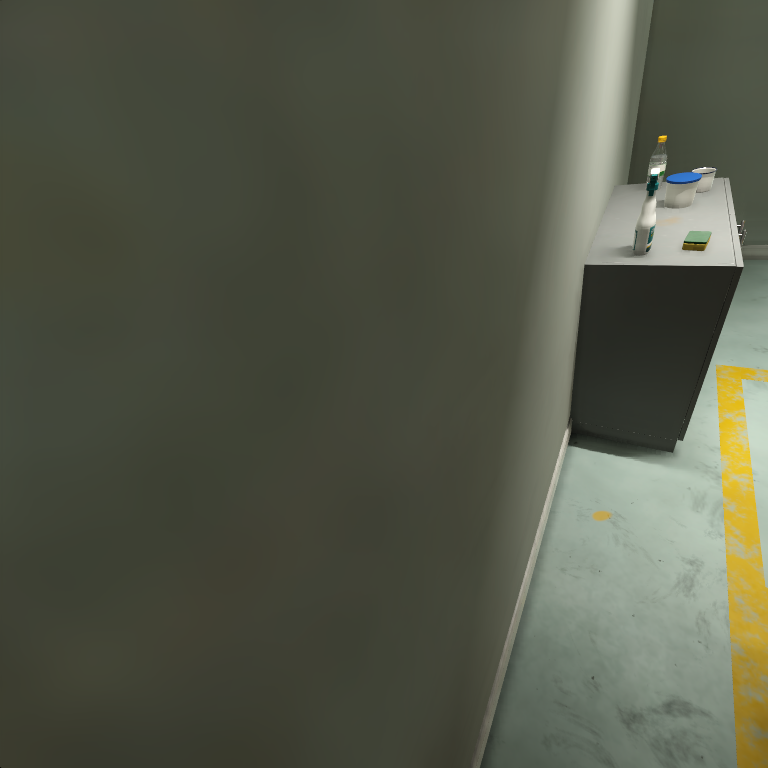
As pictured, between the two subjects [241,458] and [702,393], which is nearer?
[241,458]

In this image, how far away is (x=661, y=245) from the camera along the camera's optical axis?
1.46m

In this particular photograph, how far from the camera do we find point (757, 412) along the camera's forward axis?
1864 mm

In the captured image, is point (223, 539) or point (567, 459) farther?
point (567, 459)

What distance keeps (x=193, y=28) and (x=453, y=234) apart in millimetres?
310

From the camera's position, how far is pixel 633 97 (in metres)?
2.18

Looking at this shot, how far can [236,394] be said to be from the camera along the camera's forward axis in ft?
0.74

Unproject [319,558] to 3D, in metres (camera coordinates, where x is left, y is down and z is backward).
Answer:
(0.051, 0.138, -0.319)

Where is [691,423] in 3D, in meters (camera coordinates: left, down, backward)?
(-1.440, 0.185, -1.894)

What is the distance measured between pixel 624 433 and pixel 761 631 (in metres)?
0.81

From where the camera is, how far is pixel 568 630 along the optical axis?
136.4 centimetres

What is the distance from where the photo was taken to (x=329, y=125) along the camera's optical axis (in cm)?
25.3

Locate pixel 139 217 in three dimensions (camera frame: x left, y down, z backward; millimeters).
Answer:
(101, -69, -167)

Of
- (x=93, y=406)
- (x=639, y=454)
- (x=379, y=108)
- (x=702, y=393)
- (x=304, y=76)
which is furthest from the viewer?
(x=702, y=393)

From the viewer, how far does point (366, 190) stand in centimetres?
29.6

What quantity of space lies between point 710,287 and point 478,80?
1.32 metres

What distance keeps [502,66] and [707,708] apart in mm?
1654

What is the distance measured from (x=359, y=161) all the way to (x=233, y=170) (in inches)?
4.43

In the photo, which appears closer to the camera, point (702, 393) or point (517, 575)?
point (517, 575)

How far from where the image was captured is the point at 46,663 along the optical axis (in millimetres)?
164

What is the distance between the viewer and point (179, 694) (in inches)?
8.80

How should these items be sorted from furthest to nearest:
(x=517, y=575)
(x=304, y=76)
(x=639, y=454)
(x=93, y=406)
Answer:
1. (x=639, y=454)
2. (x=517, y=575)
3. (x=304, y=76)
4. (x=93, y=406)

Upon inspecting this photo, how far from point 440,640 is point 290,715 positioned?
400mm
